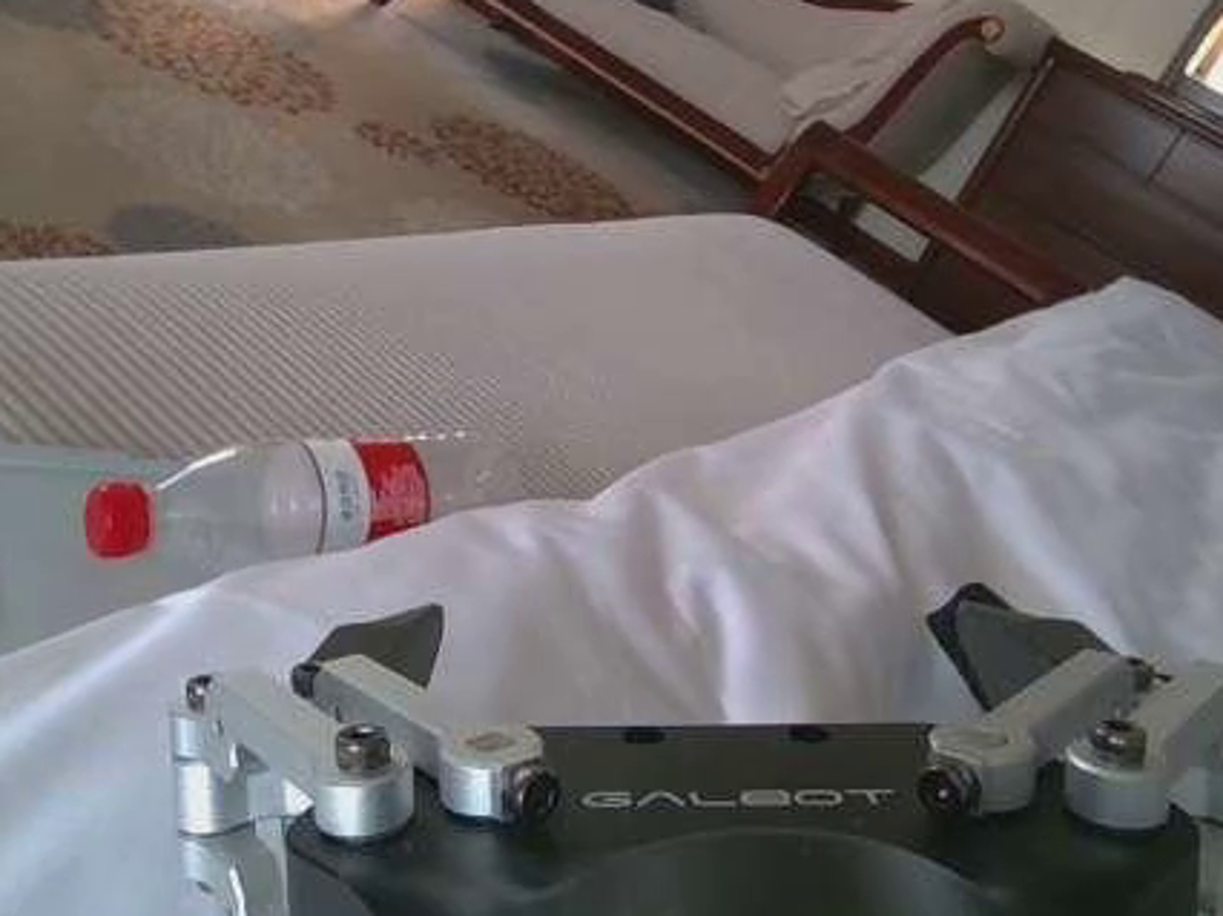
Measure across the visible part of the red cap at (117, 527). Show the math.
Physical size ≈ 3.1 cm
Endpoints: (117, 483), (117, 558)
Apparent size = 558 − 483 = 75 px
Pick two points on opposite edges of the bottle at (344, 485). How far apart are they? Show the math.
Physical size ≈ 20.6 cm
Endpoints: (87, 541), (497, 453)
Apparent size = √((497 − 87)² + (541 − 453)²) = 419 px
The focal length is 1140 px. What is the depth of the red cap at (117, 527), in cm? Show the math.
Distance from the camera = focal length × physical size / apparent size = 1140 × 3.1 / 75 = 47.1 cm
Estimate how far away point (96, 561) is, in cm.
46.9
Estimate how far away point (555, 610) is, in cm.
30.7
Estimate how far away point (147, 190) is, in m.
1.784
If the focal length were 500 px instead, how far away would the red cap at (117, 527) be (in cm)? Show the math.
Distance from the camera = focal length × physical size / apparent size = 500 × 3.1 / 75 = 20.7 cm
